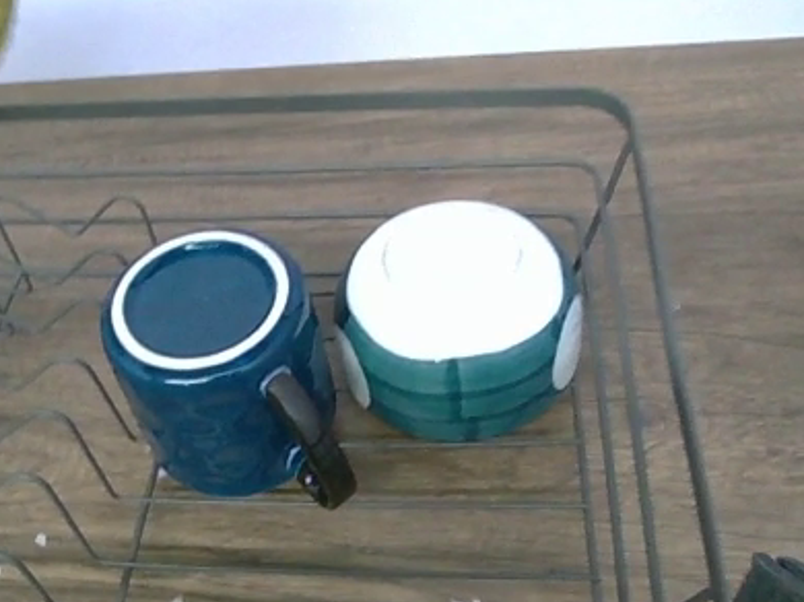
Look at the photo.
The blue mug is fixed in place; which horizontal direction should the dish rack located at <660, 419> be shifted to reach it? Left
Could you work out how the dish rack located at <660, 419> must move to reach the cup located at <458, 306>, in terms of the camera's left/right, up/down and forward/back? 10 centimeters to the left / 5 centimeters up / 5 centimeters back
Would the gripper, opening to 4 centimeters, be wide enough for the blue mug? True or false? False
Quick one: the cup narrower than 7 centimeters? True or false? False
